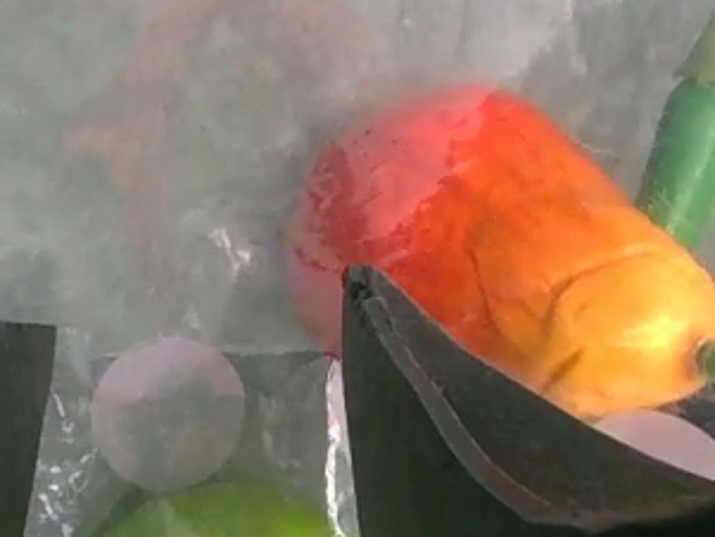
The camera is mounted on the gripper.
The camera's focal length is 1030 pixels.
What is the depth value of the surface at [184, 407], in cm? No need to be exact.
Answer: 17 centimeters
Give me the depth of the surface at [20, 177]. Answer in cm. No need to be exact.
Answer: 18 centimeters
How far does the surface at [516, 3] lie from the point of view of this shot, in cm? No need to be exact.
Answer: 21 centimeters
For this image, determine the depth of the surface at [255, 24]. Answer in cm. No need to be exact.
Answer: 19 centimeters
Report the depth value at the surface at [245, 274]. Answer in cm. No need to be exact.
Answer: 20 centimeters
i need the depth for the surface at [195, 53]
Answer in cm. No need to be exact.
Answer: 18 centimeters
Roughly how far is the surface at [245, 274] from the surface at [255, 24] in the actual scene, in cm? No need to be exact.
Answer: 5 centimeters
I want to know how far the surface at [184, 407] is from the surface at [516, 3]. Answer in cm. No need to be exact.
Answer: 10 centimeters
